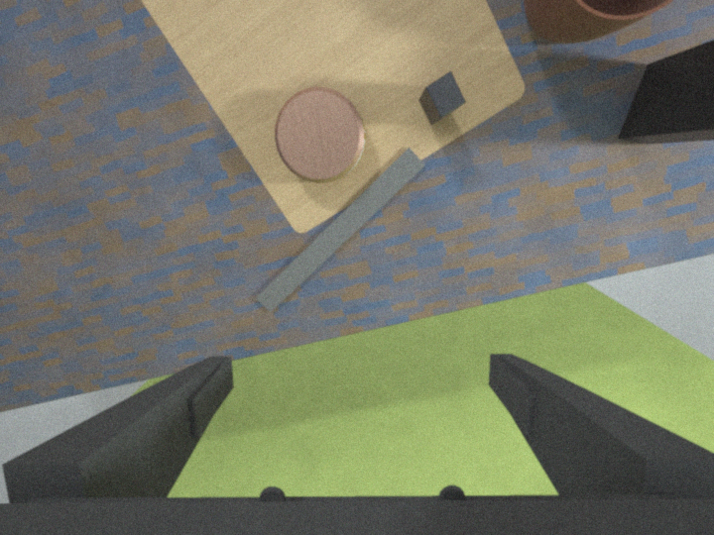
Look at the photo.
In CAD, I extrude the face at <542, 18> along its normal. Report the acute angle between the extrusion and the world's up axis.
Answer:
Around 84°.
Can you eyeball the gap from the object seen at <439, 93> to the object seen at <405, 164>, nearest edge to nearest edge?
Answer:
Around 29 mm.
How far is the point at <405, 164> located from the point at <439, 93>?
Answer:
Around 86 mm.
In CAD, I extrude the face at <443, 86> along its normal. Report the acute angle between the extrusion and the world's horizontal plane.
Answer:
Around 90°.
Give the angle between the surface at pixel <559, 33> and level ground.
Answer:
Around 84°.
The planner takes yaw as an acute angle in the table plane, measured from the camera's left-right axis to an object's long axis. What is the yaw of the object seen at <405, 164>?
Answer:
Around 44°.
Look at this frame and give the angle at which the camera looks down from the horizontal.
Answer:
Around 73°.
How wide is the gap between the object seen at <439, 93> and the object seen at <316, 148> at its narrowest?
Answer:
Around 57 mm.
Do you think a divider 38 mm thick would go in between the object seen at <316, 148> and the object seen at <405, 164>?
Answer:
No.
